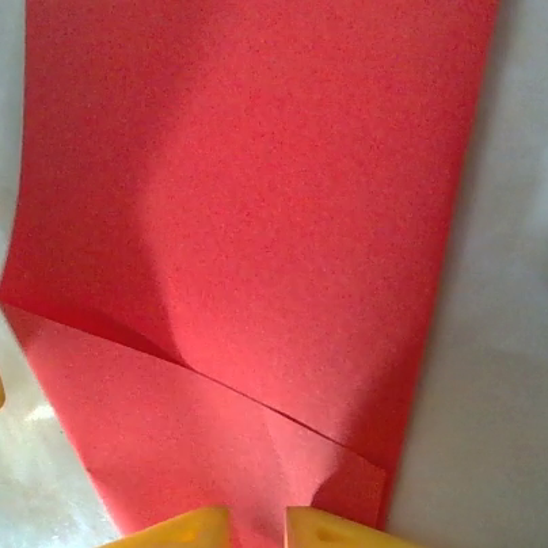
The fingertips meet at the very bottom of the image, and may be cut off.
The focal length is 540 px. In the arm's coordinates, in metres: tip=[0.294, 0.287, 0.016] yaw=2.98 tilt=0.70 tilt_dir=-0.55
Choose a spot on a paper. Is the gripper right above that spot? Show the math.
Paper: at (255, 202)
Going straight down, the gripper lands at: (271, 523)
Gap right in the image: about -0.003 m
Gap up in the image: about 0.056 m
Image right, in the arm's axes = (cos(yaw), sin(yaw)) = (cos(2.98), sin(2.98)) = (-0.987, 0.161)
Image up, in the arm's axes = (-sin(yaw), cos(yaw)) = (-0.161, -0.987)
Move = gap right * image right + gap up * image up = -0.003 * (-0.987, 0.161) + 0.056 * (-0.161, -0.987) = (-0.006, -0.056) m
New position = tip + move = (0.294, 0.287) + (-0.006, -0.056) = (0.288, 0.231) m
Distance to move = sqrt((-0.006)^2 + (-0.056)^2) = 0.056 m
Lined up (within 0.02 m)? 0.056 >= 0.02, so no
